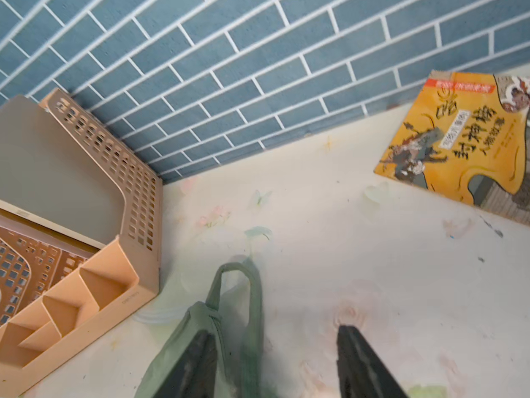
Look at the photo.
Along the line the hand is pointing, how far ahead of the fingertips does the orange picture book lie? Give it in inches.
9.0

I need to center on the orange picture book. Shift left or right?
right

